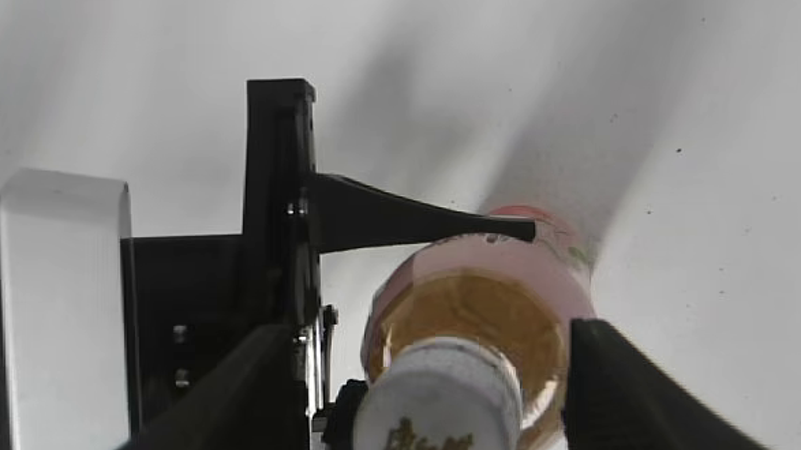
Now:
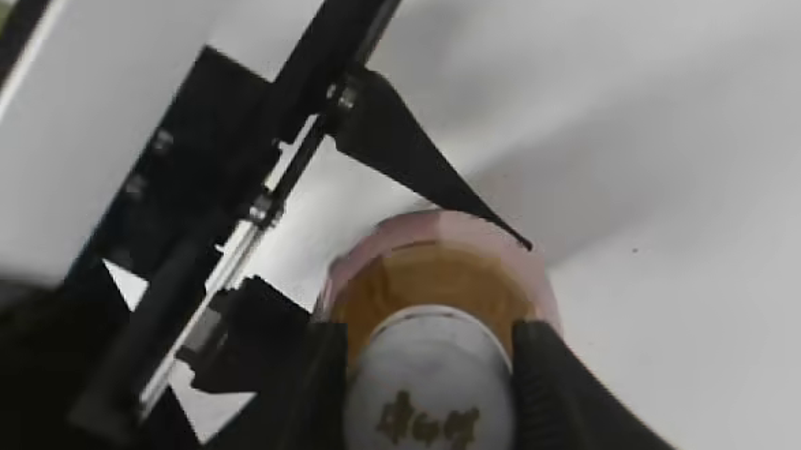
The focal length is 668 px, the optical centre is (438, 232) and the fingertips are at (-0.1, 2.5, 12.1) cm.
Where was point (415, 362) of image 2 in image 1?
[414, 393]
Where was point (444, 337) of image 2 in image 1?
[438, 369]
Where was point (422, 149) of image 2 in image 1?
[392, 204]
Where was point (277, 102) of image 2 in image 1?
[253, 244]
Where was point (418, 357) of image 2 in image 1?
[415, 389]
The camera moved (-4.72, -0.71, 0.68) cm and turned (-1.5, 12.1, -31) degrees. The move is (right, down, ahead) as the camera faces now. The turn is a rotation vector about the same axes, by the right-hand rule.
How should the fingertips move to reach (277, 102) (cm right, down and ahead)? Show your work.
Same point in image 1: (253, 244)
Lens distortion: small
Corrected for the turn = (253, 244) rotated by (1.5, -12.1, 31) degrees = (123, 83)
Disparity in x = 123 − 277 = -154 px
Pixels from centre = 123 − 438 = -315 px
Depth = (focal length × move right − pixels from centre × move ahead) ÷ disparity = (668 × (-4.72) − (-315) × 0.68) ÷ (-154) = (-3152.96 − (-214.2)) ÷ (-154) = -2938.76 ÷ (-154) = 19.1 cm
Right of the camera = (x − centre x) × depth ÷ focal length = (277 − 438) × 19.1 ÷ 668 = -4.6 cm
Down from the camera = (y − centre y) × depth ÷ focal length = (102 − 232) × 19.1 ÷ 668 = -3.7 cm
From the fingertips = (right, down, depth) − fingertips = (-4.6, -3.7, 19.1) − (-0.1, 2.5, 12.1) = (-4.5, -6.2, 7.0) cm
Between the fingers? no
